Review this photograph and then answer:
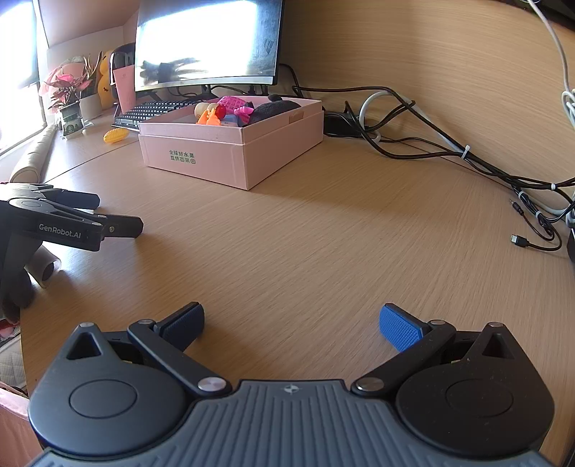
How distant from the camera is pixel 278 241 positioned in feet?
0.693

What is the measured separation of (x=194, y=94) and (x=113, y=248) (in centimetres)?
68.0

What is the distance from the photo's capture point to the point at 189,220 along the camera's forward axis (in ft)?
0.771

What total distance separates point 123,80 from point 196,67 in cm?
34.2

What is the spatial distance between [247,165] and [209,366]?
193 mm

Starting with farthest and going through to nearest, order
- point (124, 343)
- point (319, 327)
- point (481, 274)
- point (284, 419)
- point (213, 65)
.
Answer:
1. point (213, 65)
2. point (481, 274)
3. point (319, 327)
4. point (124, 343)
5. point (284, 419)

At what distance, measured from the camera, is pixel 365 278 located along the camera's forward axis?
181mm

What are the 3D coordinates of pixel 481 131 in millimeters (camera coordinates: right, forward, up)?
(289, 310, 173)

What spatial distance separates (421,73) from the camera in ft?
1.090

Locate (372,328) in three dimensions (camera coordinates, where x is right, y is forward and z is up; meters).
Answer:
(0.048, 0.149, -0.050)

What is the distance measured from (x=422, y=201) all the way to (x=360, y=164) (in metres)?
0.104

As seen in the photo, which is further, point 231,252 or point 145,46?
point 145,46

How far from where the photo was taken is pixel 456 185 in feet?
0.991

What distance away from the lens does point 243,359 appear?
0.134m

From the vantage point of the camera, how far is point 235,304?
0.164m

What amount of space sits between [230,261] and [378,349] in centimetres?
11.9

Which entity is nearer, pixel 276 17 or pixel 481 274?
pixel 481 274

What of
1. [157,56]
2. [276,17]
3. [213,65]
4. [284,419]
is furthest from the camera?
[157,56]

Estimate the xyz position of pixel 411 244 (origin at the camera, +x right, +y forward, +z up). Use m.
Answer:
(0.100, 0.210, 0.000)

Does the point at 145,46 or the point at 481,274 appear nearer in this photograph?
the point at 481,274

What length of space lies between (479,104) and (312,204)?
317mm

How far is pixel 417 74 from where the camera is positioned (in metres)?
0.339

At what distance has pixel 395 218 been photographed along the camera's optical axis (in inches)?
9.36
